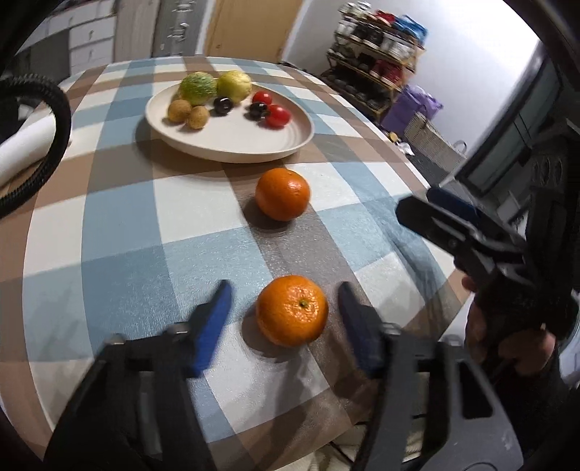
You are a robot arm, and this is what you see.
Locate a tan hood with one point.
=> I don't see a tan hood.
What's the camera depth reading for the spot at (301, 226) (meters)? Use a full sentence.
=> The camera is separated from the spot at (301, 226) by 0.186 m.
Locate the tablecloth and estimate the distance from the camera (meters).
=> (120, 224), 0.131 m
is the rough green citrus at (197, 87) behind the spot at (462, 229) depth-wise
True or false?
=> True.
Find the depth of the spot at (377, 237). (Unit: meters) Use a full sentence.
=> The scene depth at the spot at (377, 237) is 0.211 m.
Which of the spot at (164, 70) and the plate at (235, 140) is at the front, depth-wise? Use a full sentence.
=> Between the plate at (235, 140) and the spot at (164, 70), the nearer to the camera turns out to be the plate at (235, 140).
